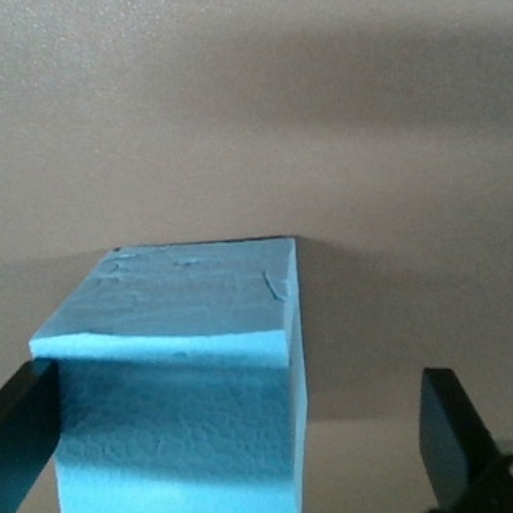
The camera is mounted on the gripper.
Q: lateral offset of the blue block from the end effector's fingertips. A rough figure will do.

13 millimeters to the left

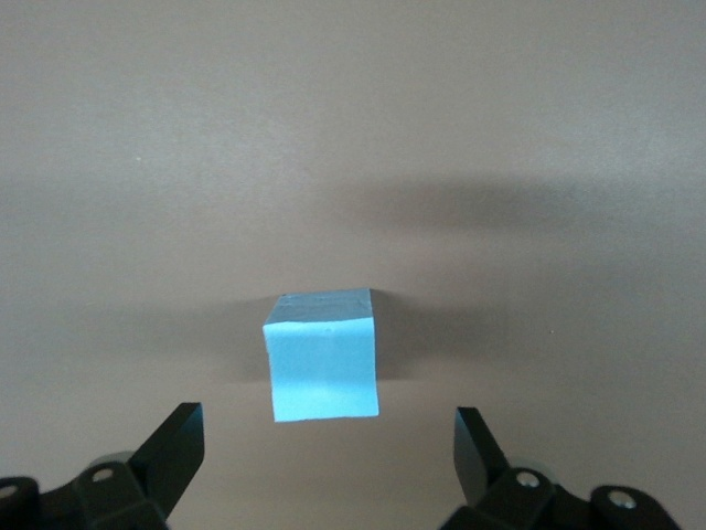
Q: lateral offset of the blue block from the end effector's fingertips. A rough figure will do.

9 millimeters to the left

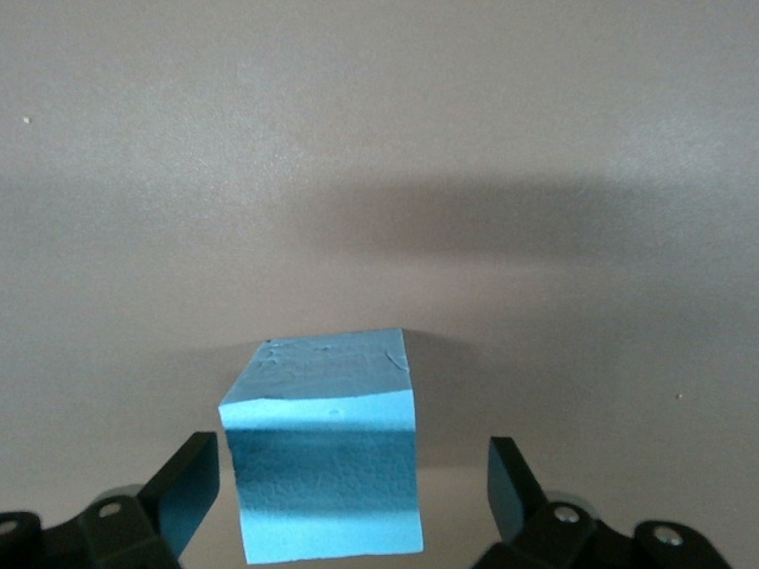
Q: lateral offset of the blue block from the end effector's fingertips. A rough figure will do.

9 millimeters to the left

